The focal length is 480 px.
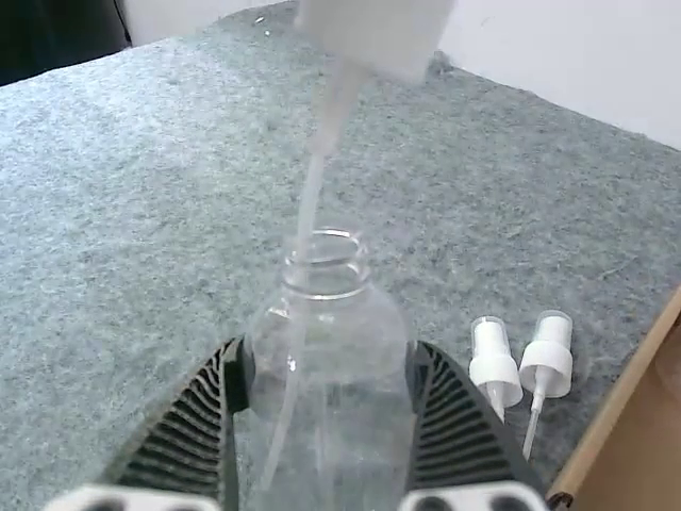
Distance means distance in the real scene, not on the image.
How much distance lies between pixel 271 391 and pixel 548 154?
38.6 centimetres

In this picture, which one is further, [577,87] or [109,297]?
[577,87]

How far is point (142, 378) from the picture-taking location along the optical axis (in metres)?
0.254

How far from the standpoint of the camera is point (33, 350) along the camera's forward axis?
0.268 m

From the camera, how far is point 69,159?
15.77 inches

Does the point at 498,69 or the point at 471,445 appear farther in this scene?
the point at 498,69

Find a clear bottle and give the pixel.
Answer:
(326, 320)

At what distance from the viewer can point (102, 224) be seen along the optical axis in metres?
0.342

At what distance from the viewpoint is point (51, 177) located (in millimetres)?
382

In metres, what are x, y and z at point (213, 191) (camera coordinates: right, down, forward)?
(-0.107, -0.051, 0.373)

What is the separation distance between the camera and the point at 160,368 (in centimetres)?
25.7

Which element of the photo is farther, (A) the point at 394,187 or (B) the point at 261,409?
(A) the point at 394,187

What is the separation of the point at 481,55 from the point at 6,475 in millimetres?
557

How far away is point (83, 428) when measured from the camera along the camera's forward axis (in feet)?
0.778

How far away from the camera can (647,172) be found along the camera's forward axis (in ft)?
1.346

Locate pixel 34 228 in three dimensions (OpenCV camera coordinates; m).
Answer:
(-0.222, -0.020, 0.339)

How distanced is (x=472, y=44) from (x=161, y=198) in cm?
39.0

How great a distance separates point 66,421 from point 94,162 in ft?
0.769
